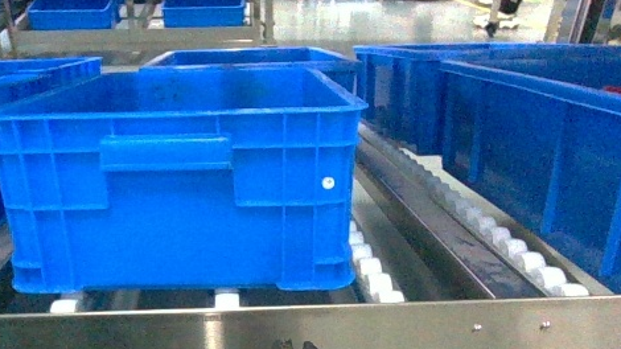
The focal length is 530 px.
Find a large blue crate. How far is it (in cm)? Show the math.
Location: (163, 177)
Edges: (1, 181), (351, 177)
Size in the image = sqrt((351 - 1)**2 + (181 - 177)**2) = 350 px
True size ~ 29.5 cm
Distance = focal length * true size / size in the image = 530 * 29.5 / 350 = 44.7 cm
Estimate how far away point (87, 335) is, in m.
0.421
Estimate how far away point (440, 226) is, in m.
0.583
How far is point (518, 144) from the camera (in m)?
0.636
